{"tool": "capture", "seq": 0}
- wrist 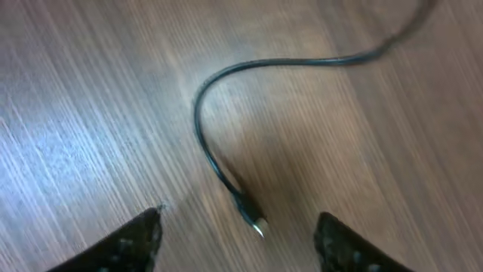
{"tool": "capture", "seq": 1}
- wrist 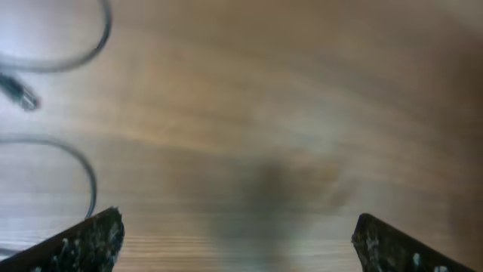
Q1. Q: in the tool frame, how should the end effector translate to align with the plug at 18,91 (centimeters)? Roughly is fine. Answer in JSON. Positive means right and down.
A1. {"right_cm": -22, "down_cm": -1}

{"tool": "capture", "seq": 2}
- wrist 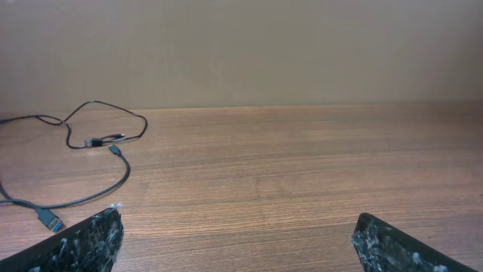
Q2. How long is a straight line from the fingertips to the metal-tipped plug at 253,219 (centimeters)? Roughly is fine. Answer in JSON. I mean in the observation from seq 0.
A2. {"estimate_cm": 5}

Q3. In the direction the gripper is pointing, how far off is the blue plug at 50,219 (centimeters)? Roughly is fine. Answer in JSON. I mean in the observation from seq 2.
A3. {"estimate_cm": 15}

